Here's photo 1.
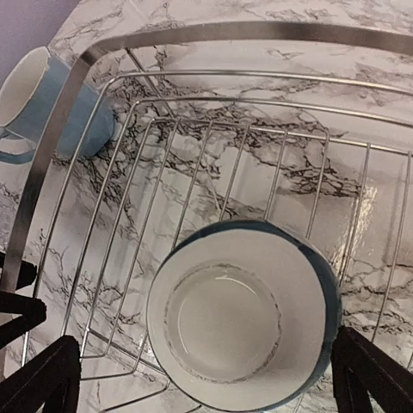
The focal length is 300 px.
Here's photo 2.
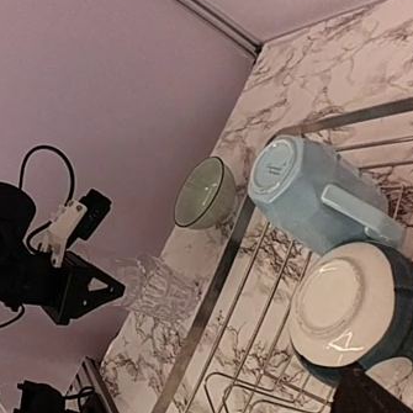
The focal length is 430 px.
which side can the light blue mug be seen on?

Right.

